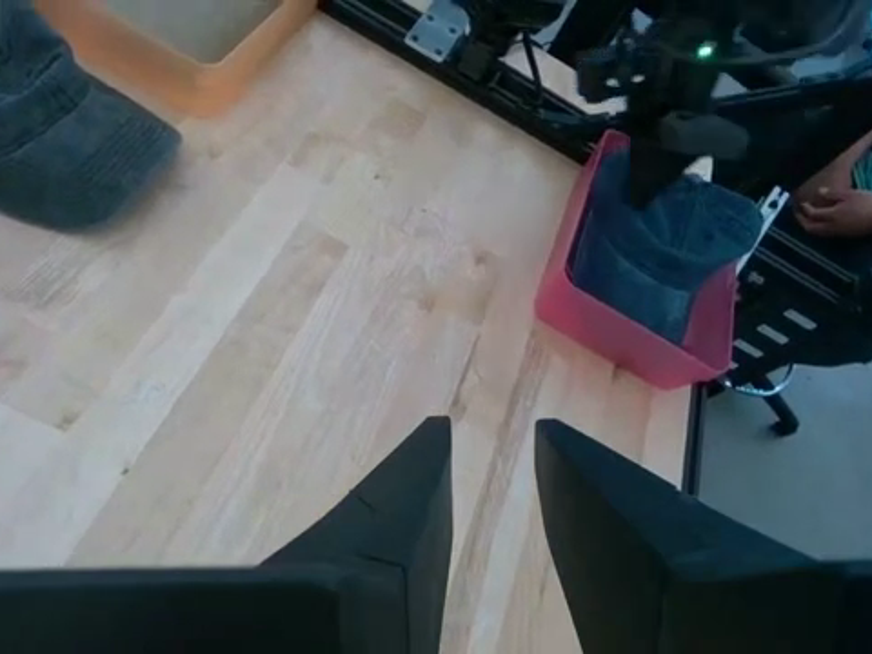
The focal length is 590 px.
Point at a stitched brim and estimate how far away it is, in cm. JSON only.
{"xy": [66, 182], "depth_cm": 42.9}
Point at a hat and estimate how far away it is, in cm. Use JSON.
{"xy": [13, 128], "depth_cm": 41.7}
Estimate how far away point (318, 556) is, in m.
0.060
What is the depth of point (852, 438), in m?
1.985
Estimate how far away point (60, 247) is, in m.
0.436
